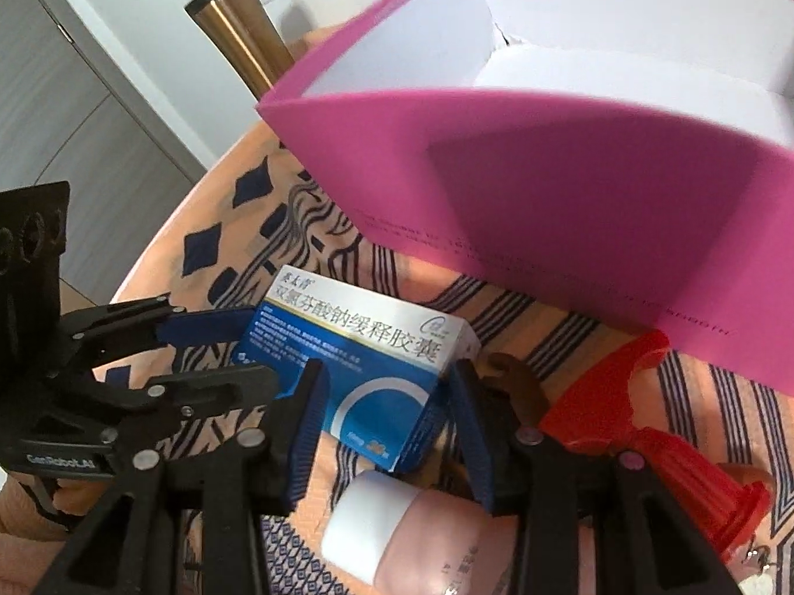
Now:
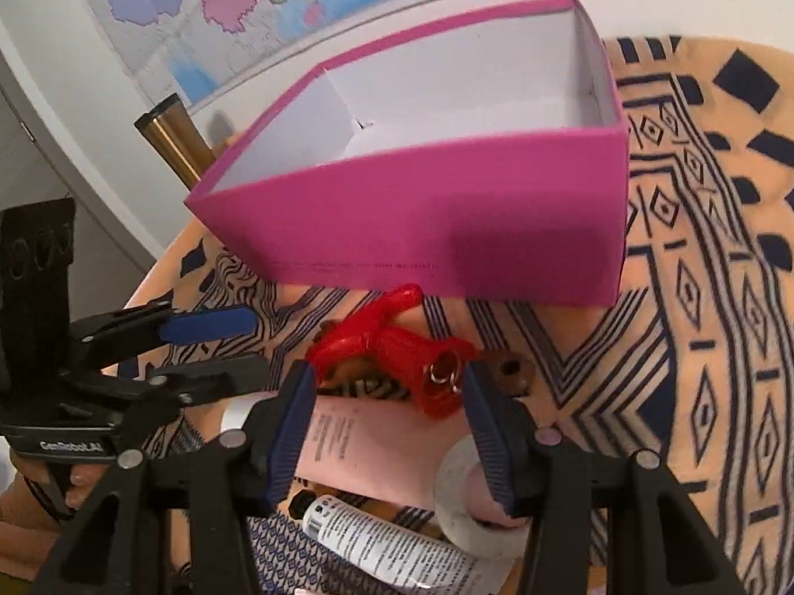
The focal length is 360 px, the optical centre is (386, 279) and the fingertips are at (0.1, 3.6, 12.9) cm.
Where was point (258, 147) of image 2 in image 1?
[371, 41]
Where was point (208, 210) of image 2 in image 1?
[288, 122]
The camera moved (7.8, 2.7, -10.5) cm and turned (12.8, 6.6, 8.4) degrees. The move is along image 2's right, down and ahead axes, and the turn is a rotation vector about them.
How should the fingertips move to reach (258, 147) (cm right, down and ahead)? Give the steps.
Match in image 1: (371, 41)
Lens distortion: too large to triangulate
Depth ≈ 30.5 cm
Right of the camera ≈ -12.0 cm
Down from the camera ≈ -12.4 cm
Offset = (right, down, depth) - fingertips = (-12.0, -12.4, 30.5) - (0.1, 3.6, 12.9) = (-12.1, -16.0, 17.6) cm
Would closing now pinch that exact spot? no
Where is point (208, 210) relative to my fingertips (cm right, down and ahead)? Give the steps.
Match in image 1: (288, 122)
Lens distortion: too large to triangulate
Depth ≈ 23.6 cm
Right of the camera ≈ -12.9 cm
Down from the camera ≈ -5.0 cm
Offset = (right, down, depth) - fingertips = (-12.9, -5.0, 23.6) - (0.1, 3.6, 12.9) = (-13.0, -8.6, 10.7) cm
Would closing now pinch that exact spot? no
